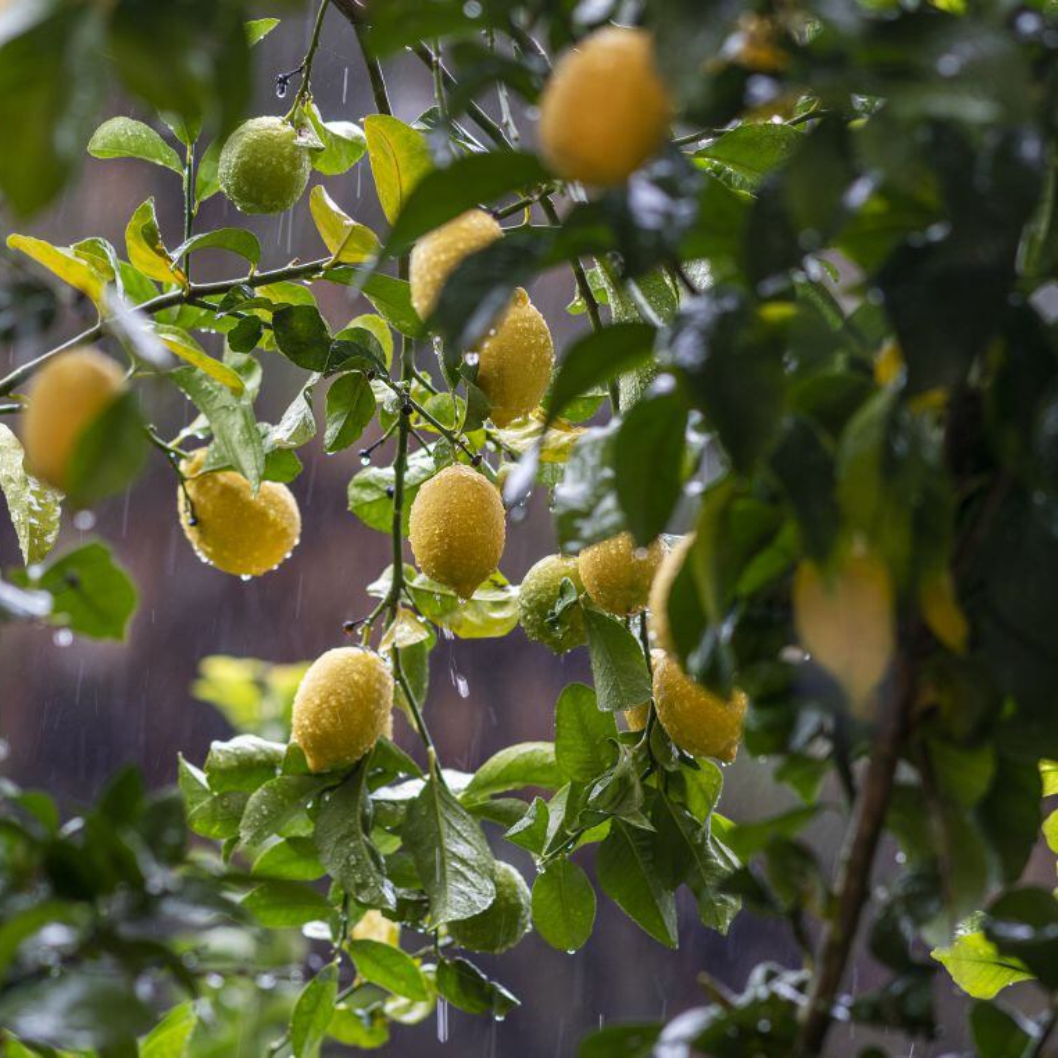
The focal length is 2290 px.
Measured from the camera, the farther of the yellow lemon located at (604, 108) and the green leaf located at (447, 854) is the green leaf.
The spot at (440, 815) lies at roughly 146 cm from the camera.
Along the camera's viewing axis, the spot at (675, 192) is 91 cm out.
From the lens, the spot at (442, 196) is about 95 cm away.
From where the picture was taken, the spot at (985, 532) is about 95 cm away.
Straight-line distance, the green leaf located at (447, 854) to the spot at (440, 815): 3 cm.
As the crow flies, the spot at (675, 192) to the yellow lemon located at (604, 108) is 6 cm.
